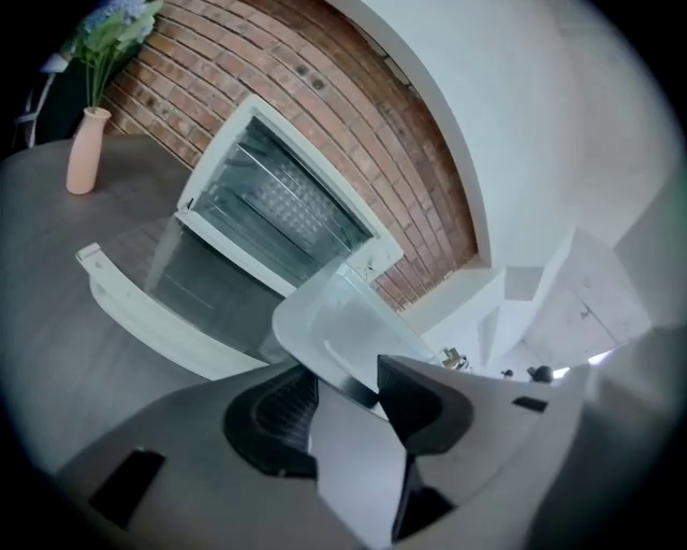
What's the 3D distance the spot at (350, 132) to the spot at (384, 290)? Say it as you would aloud.
Sixty-nine centimetres
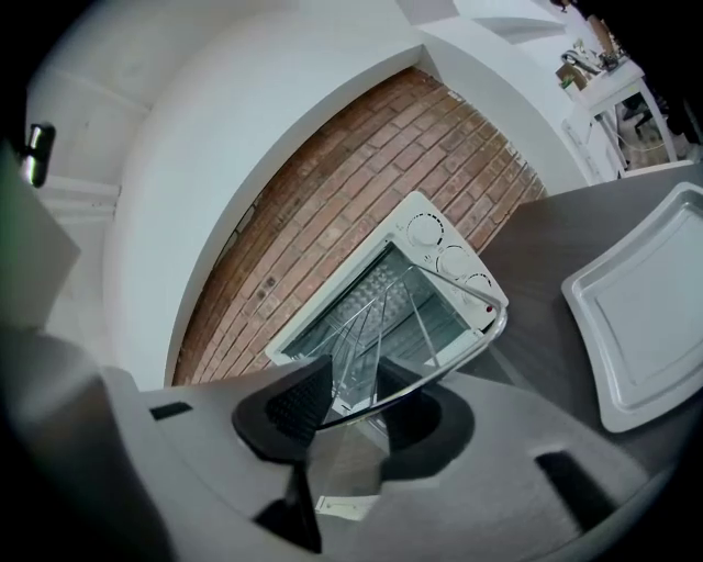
What's the 3D distance the spot at (367, 321) to the spot at (310, 250)? Say it as you would aloud.
Thirty centimetres
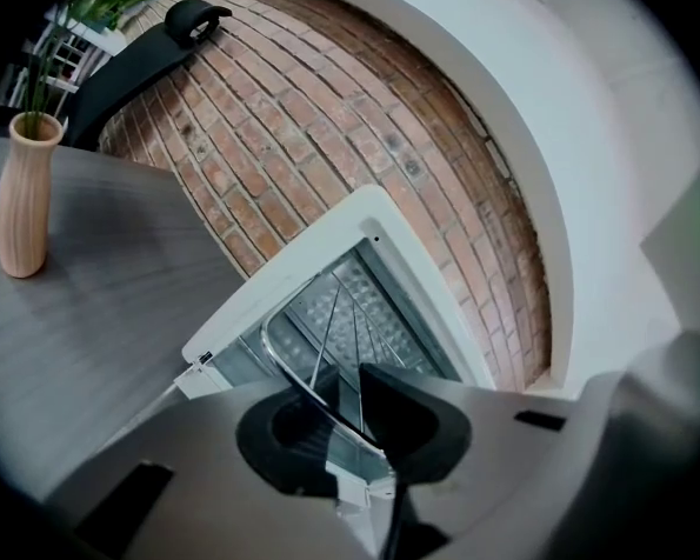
What's the 3D distance the spot at (384, 142) to the spot at (430, 295)? Say it as you would aloud.
Thirty-seven centimetres
